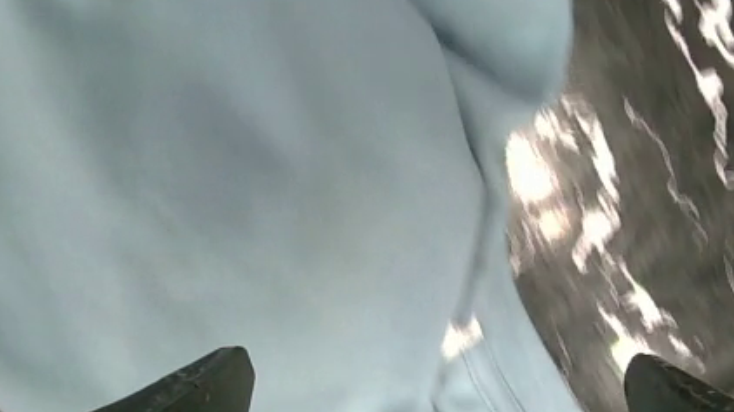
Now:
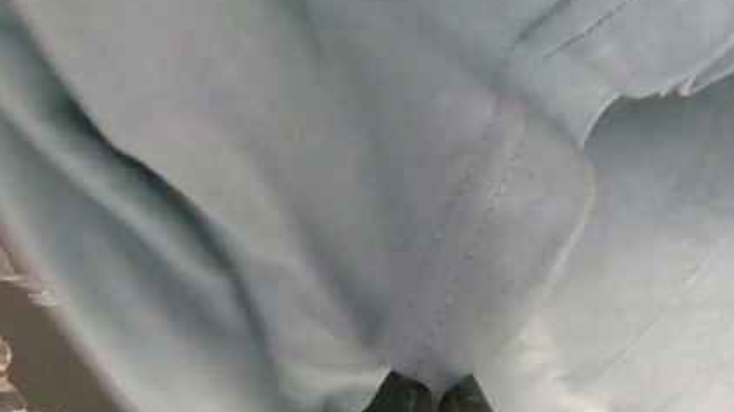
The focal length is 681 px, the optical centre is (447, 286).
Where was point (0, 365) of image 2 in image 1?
out of view
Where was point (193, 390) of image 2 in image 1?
out of view
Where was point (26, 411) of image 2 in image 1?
out of view
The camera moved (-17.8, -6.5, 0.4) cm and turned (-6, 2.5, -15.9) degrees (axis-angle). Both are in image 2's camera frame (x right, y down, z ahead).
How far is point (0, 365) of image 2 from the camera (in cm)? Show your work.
Match in image 1: out of view, so can't triangulate
Depth ≈ 19.9 cm
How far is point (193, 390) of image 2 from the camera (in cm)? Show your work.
Match in image 1: out of view, so can't triangulate
Depth ≈ 16.7 cm
